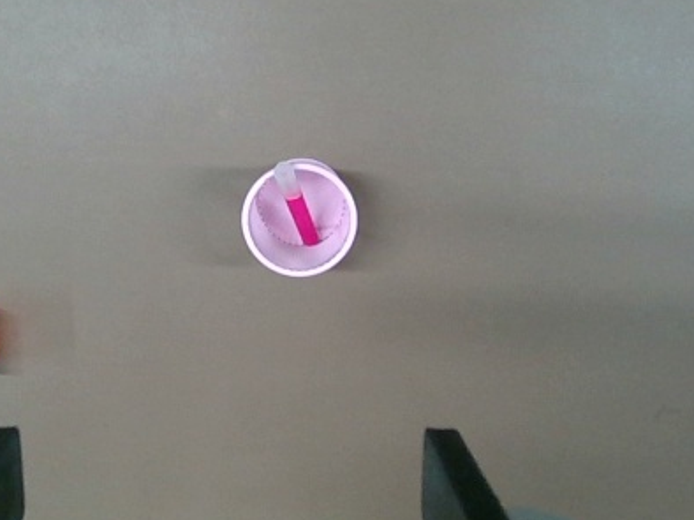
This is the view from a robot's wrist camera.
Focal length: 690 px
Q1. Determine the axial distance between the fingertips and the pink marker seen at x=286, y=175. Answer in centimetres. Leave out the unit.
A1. 36.4

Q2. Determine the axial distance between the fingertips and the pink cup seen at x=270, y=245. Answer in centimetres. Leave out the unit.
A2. 42.3

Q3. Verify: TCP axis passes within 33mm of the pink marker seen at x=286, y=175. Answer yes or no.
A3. no

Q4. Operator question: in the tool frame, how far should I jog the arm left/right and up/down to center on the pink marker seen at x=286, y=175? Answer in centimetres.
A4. right: 2.5 and up: 6.0

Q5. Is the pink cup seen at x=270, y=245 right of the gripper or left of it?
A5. right

